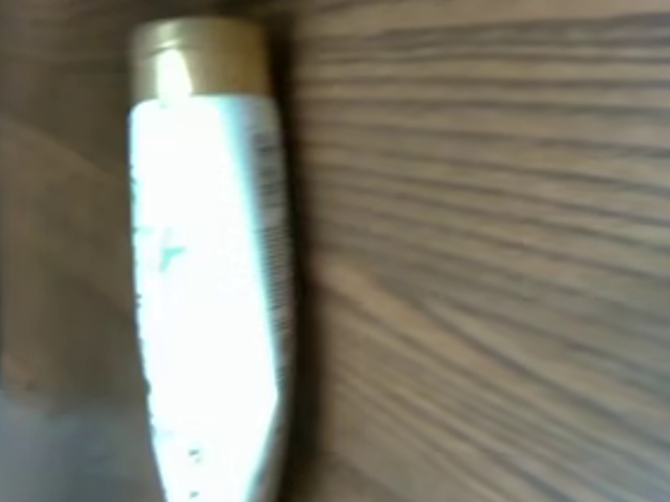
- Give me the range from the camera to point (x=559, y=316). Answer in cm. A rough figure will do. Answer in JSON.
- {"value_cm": 21}
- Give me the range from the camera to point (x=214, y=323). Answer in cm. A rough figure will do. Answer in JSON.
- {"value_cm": 26}
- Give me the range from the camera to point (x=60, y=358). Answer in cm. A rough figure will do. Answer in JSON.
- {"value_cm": 45}
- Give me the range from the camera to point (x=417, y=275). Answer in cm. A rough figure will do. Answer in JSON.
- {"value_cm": 24}
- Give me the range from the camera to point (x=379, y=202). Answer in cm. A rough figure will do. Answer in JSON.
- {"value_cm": 25}
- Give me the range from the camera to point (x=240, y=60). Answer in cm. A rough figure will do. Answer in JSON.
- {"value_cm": 26}
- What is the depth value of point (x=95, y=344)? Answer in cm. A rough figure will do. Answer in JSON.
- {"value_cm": 42}
